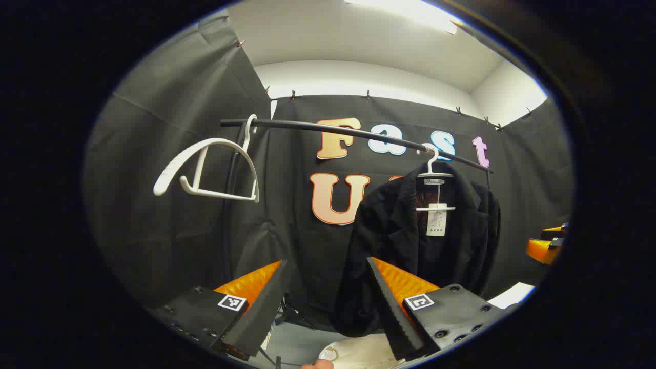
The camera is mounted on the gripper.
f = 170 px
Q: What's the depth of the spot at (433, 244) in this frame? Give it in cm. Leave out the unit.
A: 34.0
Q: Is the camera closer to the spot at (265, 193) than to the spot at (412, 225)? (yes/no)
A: no
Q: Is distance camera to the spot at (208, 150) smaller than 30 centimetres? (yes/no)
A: no
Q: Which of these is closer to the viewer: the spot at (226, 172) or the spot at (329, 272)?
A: spot at (226, 172)
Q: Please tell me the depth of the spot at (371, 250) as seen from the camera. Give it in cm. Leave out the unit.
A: 38.4
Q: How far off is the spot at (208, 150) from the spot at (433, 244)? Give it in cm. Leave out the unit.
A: 84.4
